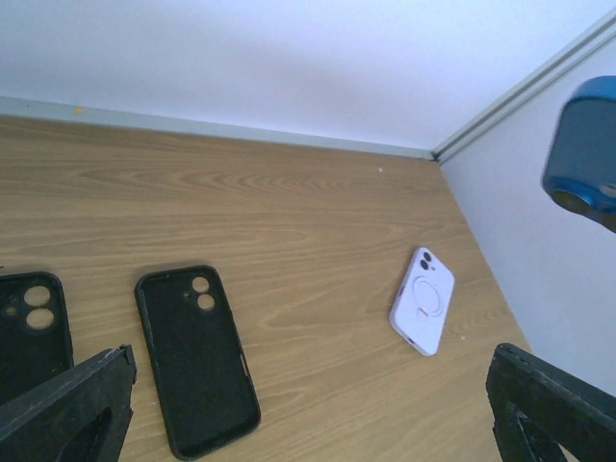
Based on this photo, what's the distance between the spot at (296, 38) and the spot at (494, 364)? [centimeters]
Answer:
Around 38.7 cm
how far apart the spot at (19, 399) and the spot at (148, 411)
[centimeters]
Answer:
Around 25.3 cm
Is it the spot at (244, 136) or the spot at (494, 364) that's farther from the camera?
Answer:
The spot at (244, 136)
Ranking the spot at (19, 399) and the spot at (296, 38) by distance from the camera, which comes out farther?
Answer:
The spot at (296, 38)
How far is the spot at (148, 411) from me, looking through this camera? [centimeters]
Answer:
Around 28.6 cm
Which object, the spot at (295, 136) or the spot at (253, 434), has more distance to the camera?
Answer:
The spot at (295, 136)
